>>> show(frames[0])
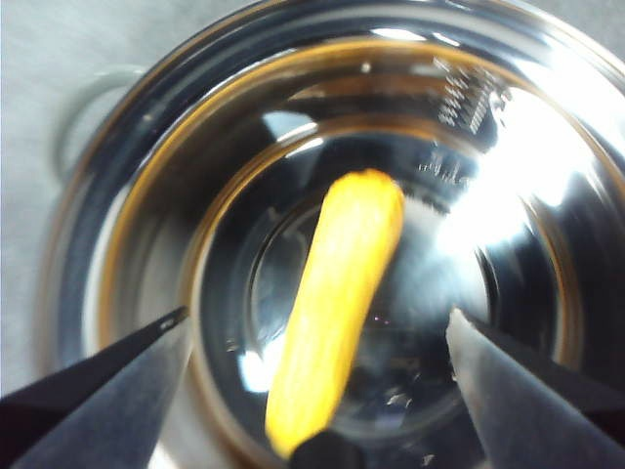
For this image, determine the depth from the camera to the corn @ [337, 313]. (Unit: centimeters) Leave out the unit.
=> 19.1
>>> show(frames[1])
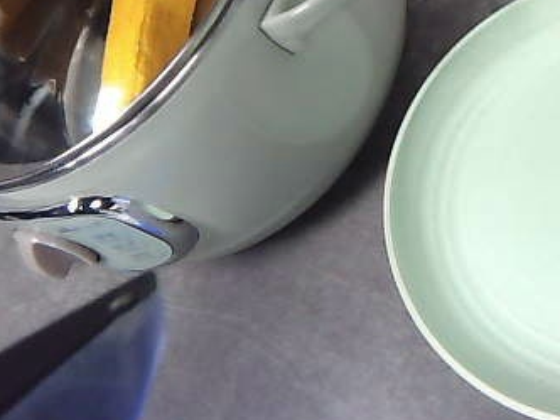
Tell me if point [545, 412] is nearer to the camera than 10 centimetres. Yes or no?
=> No.
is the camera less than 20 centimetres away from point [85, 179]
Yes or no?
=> No.
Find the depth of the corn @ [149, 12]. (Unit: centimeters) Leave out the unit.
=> 40.7
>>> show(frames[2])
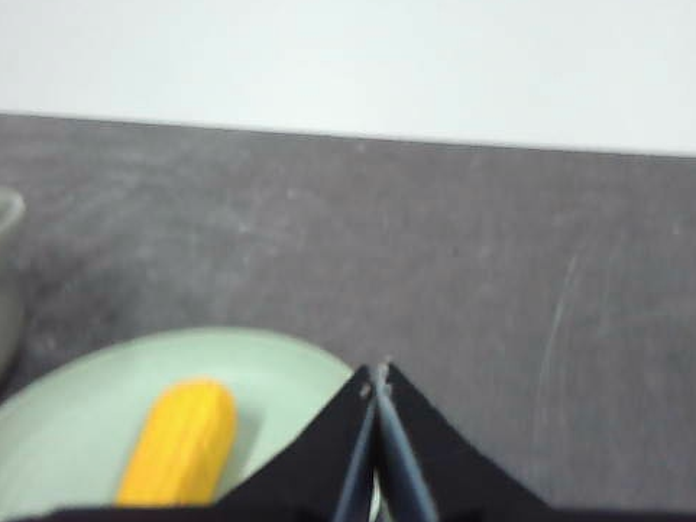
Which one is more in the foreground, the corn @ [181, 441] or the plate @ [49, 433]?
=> corn
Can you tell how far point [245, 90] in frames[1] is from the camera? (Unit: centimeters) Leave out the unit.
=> 31.6
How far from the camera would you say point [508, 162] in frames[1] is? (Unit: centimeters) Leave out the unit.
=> 34.9
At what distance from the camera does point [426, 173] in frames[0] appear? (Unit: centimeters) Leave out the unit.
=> 24.2
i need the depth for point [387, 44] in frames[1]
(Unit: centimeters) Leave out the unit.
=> 36.3
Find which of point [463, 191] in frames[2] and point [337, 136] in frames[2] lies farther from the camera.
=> point [337, 136] in frames[2]
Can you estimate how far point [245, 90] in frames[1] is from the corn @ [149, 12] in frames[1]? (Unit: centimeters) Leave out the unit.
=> 11.9
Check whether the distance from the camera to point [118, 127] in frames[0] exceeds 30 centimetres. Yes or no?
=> No.
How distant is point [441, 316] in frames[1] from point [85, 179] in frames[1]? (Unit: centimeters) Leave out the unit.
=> 16.1
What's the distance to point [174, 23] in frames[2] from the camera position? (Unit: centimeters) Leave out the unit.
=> 79.8
